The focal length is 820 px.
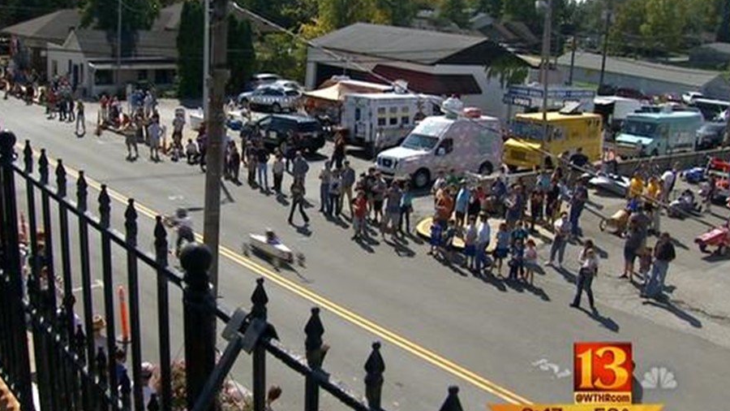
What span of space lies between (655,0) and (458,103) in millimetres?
50452

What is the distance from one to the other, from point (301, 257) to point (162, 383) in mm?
14276

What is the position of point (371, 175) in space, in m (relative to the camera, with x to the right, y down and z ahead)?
(0.18, -0.80, 21.42)

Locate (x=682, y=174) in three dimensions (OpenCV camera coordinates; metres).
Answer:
(11.93, -1.17, 30.94)

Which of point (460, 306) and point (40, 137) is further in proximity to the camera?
point (40, 137)

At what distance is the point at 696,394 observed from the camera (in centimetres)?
1234

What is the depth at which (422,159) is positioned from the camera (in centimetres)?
2569

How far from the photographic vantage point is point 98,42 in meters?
48.2

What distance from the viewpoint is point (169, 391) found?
3.66 meters

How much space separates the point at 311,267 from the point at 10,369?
39.7 feet

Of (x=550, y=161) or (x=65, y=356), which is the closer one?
(x=65, y=356)

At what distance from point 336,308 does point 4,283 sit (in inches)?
397

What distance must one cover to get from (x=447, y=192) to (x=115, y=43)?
111 feet

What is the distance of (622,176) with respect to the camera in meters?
28.8

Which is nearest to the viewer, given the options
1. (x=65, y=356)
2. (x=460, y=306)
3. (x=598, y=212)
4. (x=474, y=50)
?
(x=65, y=356)

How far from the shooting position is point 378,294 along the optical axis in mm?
15891

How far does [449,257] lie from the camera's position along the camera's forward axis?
18.5 m

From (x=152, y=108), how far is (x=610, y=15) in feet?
108

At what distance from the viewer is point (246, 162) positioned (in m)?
25.6

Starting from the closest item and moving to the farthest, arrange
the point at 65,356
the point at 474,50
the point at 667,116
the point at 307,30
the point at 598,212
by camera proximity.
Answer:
the point at 65,356
the point at 598,212
the point at 667,116
the point at 474,50
the point at 307,30

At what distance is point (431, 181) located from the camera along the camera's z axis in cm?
2642

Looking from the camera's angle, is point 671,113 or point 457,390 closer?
point 457,390

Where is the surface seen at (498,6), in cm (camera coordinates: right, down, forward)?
(1034, -1544, 6382)
